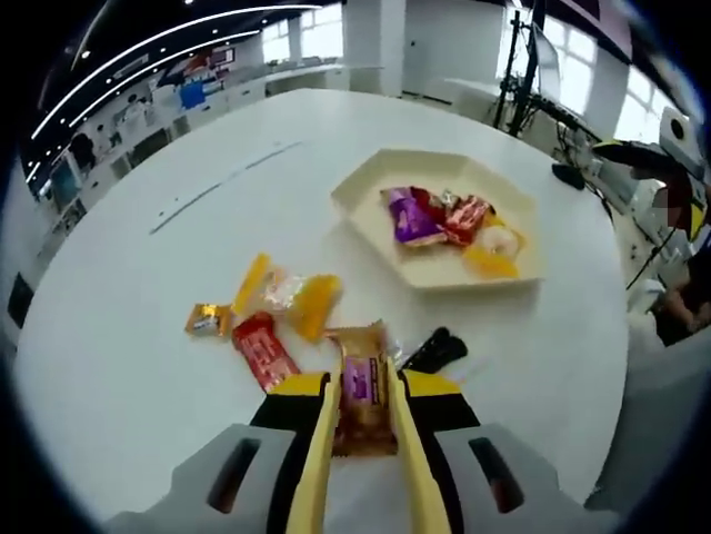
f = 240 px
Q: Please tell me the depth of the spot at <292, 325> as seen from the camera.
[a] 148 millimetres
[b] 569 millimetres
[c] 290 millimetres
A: [a]
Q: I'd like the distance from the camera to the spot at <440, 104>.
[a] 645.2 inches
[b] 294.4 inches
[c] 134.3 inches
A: [c]
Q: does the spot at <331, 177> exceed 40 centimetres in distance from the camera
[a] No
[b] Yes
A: [a]
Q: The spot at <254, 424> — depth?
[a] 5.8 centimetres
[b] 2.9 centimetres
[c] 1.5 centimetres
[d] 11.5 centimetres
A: [a]
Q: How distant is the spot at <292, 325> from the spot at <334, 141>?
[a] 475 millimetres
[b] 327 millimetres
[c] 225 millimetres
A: [b]
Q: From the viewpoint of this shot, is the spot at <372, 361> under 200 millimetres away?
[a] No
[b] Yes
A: [b]
